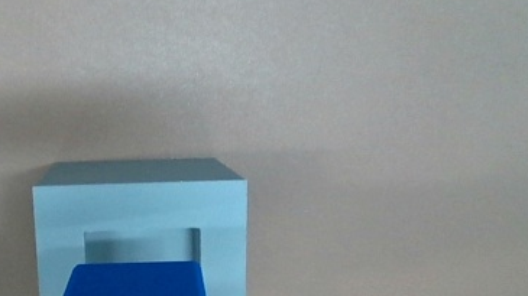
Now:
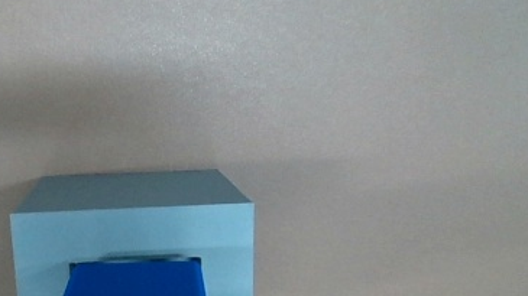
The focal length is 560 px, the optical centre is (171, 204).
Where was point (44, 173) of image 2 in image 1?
[56, 160]
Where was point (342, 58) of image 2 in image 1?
[327, 58]
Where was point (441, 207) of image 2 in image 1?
[418, 195]
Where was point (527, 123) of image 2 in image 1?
[495, 120]
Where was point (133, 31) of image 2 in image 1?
[139, 31]
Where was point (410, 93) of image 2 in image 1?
[389, 91]
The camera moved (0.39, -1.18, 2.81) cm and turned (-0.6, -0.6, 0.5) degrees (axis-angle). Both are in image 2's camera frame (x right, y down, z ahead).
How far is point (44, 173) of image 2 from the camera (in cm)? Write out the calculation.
In image 1: (56, 160)
Lens distortion: small
Corrected for the turn = (56, 160) rotated by (0.6, 0.6, -0.5) degrees = (62, 155)
Shift in x = 62 − 44 = 18 px
Pixels from centre = 62 − 171 = -109 px
Depth = (focal length × move right − pixels from centre × move ahead) ÷ shift = (560 × 0.39 − (-109) × 2.81) ÷ 18 = (218.4 − (-306.29)) ÷ 18 = 524.69 ÷ 18 = 29.1 cm
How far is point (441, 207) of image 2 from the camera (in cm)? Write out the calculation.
In image 1: (418, 195)
Lens distortion: small
Corrected for the turn = (418, 195) rotated by (0.6, 0.6, -0.5) degrees = (425, 187)
Shift in y = 187 − 207 = -20 px
Pixels from centre = 187 − 204 = -17 px
Depth = (focal length × move down − pixels from centre × move ahead) ÷ shift = (560 × (-1.18) − (-17) × 2.81) ÷ (-20) = (-660.8 − (-47.77)) ÷ (-20) = -613.03 ÷ (-20) = 30.7 cm
